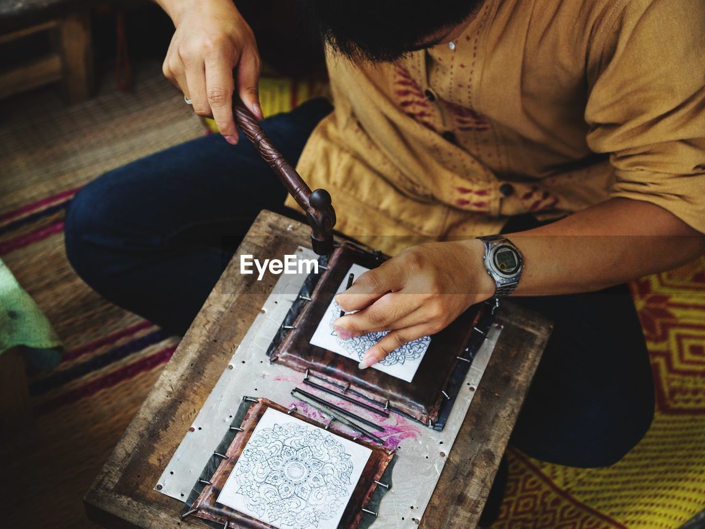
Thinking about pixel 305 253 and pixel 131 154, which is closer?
pixel 305 253

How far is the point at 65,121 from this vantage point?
5.86ft

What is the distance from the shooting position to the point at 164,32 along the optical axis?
1881 millimetres

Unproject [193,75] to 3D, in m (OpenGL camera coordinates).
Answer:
(-0.23, 0.28, -0.98)

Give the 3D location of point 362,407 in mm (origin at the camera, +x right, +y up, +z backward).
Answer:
(13, -189, -891)

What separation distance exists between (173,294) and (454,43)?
0.65 m

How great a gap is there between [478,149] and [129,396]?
0.88 meters

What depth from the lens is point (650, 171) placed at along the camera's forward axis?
0.90 meters

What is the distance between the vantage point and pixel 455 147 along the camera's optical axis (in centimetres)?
109

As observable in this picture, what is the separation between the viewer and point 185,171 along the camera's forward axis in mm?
1182

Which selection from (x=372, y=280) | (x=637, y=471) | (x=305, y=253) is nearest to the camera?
(x=372, y=280)

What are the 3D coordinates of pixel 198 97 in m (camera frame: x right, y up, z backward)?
(-0.23, 0.25, -0.99)

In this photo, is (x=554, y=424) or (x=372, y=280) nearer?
(x=372, y=280)

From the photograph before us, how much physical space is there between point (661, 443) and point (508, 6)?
0.89 meters

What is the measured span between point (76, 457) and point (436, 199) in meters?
0.87

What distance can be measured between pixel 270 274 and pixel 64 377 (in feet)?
2.23

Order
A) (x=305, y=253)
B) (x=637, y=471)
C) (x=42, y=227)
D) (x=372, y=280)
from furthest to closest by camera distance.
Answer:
1. (x=42, y=227)
2. (x=637, y=471)
3. (x=305, y=253)
4. (x=372, y=280)

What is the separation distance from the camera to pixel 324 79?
1605 millimetres

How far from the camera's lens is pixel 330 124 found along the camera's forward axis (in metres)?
1.19

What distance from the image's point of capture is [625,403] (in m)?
1.09

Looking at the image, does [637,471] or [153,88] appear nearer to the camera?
[637,471]

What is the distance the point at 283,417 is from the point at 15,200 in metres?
1.14

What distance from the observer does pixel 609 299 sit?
1118 millimetres
